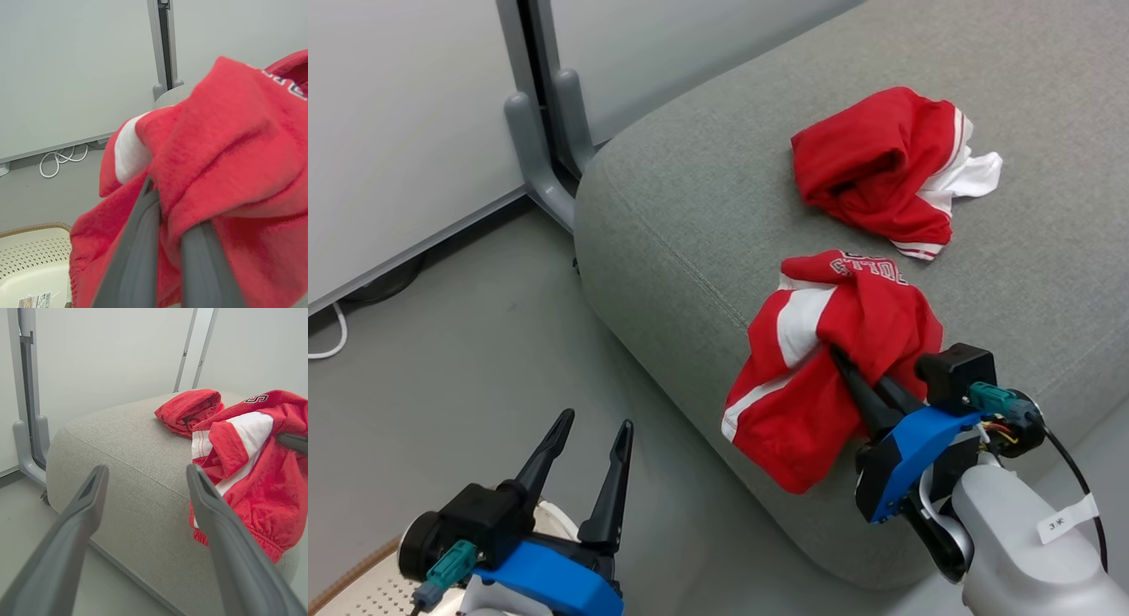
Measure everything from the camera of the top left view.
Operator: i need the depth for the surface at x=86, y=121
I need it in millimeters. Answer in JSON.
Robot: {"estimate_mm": 805}
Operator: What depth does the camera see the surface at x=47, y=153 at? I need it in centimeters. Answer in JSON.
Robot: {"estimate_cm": 94.6}
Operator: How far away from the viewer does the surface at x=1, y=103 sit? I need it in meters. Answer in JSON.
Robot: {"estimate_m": 0.707}
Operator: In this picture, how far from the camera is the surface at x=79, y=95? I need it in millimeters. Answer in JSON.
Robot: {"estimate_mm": 739}
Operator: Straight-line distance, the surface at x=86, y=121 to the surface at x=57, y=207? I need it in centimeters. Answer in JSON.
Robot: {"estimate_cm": 32.2}
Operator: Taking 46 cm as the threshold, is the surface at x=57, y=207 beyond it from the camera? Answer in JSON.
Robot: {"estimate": true}
